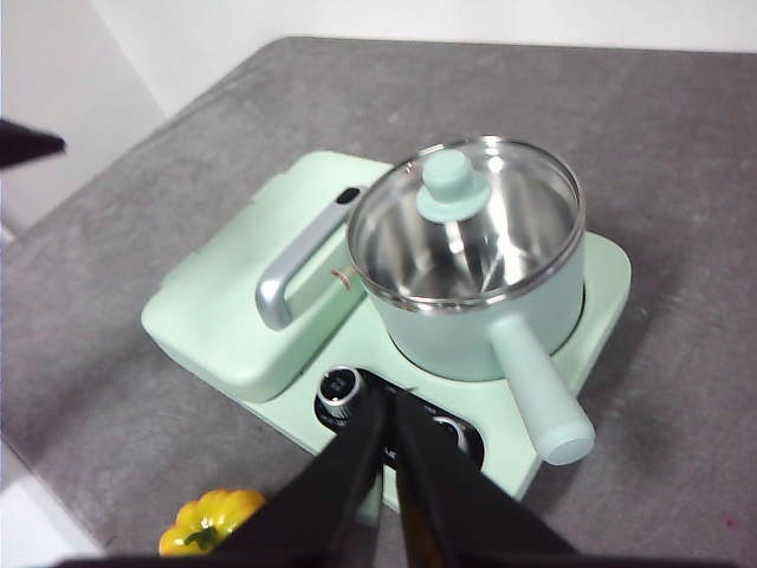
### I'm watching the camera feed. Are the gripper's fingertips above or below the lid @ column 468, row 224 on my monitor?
Below.

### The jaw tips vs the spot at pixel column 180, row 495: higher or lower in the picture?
Higher.

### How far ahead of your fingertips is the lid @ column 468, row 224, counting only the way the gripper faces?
9.1 inches.

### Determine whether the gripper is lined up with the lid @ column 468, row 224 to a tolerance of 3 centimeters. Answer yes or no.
No.

